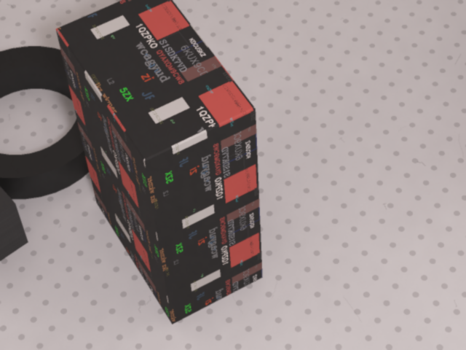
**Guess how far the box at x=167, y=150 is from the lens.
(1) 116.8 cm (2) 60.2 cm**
2

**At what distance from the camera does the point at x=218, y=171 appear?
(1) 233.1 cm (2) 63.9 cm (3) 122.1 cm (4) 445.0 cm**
2

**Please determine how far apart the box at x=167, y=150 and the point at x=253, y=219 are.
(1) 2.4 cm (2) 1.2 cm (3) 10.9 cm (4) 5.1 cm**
3

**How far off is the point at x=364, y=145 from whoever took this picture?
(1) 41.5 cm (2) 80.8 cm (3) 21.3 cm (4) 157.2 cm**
2

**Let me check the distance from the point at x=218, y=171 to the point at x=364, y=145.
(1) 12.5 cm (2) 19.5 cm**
2

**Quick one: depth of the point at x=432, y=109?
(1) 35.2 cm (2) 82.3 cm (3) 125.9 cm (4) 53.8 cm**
2

